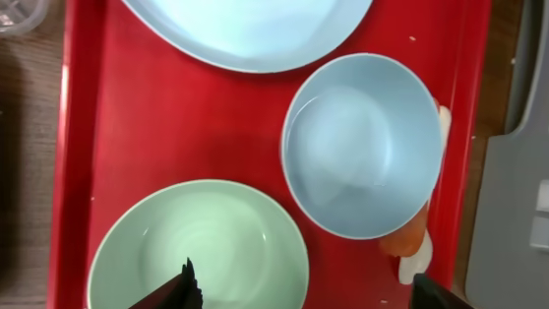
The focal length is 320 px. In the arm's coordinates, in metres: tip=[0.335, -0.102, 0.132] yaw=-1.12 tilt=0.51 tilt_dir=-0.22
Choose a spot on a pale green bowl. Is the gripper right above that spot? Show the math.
Pale green bowl: pixel (210, 220)
Where the gripper would land: (238, 213)
Gap right in the image ≈ -0.019 m
Gap up in the image ≈ -0.005 m
Image right, in the arm's axes = (cos(yaw), sin(yaw)) = (cos(-1.12), sin(-1.12)) = (0.436, -0.900)
Image up, in the arm's axes = (-sin(yaw), cos(yaw)) = (0.900, 0.436)
Move = gap right · image right + gap up · image up = -0.019 · (0.436, -0.900) + (-0.005) · (0.900, 0.436) = (-0.013, 0.015) m
Target = tip + move = (0.335, -0.102) + (-0.013, 0.015) = (0.322, -0.087) m
Distance to move = √((-0.013)² + 0.015²) = 0.01985 m
Lined up (within 0.02 m)? 0.01985 < 0.02, so yes
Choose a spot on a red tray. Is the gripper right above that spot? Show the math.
Red tray: pixel (168, 117)
Where the gripper would land: (238, 213)
Gap right in the image ≈ -0.045 m
Gap up in the image ≈ 0.065 m
Image right, in the arm's axes = (cos(yaw), sin(yaw)) = (cos(-1.12), sin(-1.12)) = (0.436, -0.900)
Image up, in the arm's axes = (-sin(yaw), cos(yaw)) = (0.900, 0.436)
Move = gap right · image right + gap up · image up = -0.045 · (0.436, -0.900) + 0.065 · (0.900, 0.436) = (0.039, 0.069) m
Target = tip + move = (0.335, -0.102) + (0.039, 0.069) = (0.374, -0.033) m
Distance to move = √(0.039² + 0.069²) = 0.079 m
Lined up (within 0.02 m)? 0.079 ≥ 0.02, so no
